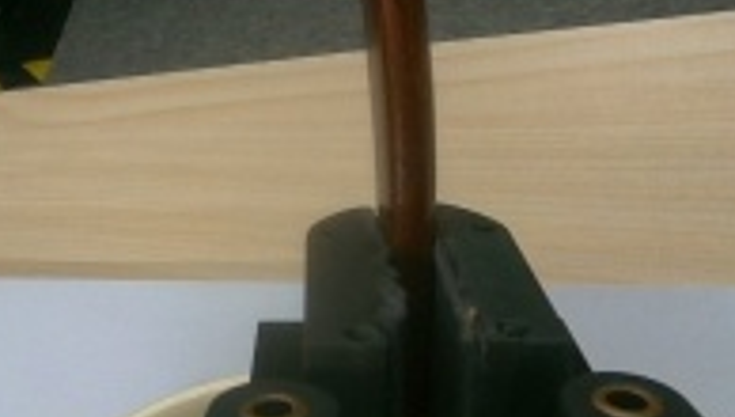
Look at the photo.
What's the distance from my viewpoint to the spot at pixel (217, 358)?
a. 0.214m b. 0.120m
a
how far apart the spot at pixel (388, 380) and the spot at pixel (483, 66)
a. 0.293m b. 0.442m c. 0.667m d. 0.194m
d
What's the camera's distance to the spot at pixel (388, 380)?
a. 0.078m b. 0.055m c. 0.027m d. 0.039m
a
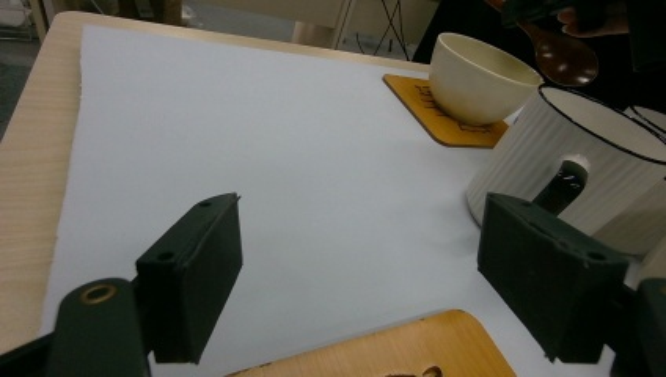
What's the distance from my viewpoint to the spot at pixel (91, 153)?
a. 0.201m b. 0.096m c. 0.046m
a
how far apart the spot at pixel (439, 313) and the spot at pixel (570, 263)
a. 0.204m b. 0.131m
b
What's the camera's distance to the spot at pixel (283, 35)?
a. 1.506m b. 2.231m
b
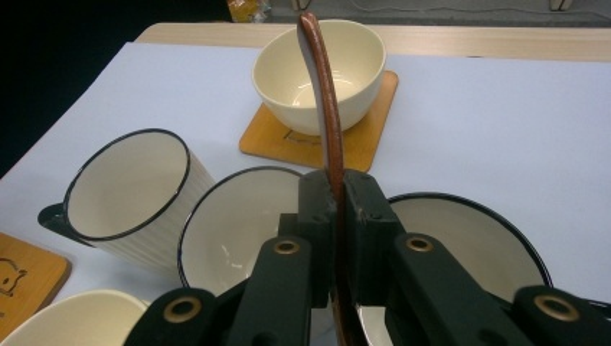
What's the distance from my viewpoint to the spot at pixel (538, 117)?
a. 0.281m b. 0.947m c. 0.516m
a
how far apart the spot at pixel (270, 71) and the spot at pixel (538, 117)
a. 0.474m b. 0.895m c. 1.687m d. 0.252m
d
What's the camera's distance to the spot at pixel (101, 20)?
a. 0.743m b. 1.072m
b
